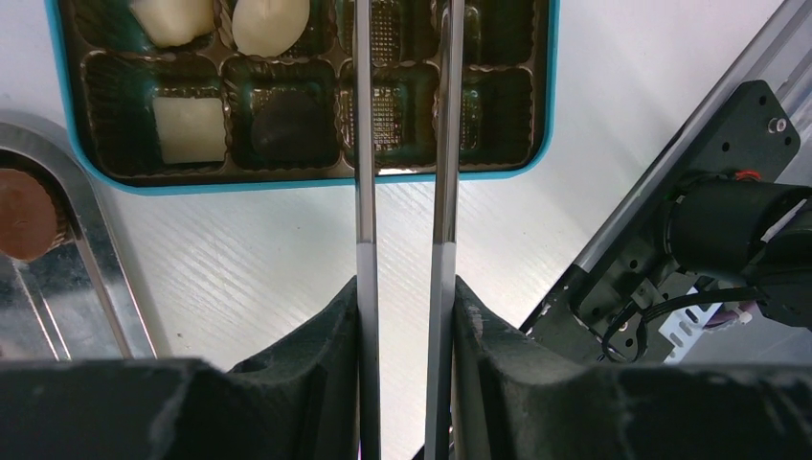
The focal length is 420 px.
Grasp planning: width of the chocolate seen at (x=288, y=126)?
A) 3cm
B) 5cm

A

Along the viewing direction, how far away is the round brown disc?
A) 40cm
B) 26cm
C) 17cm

C

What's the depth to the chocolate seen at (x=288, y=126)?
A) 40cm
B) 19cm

B

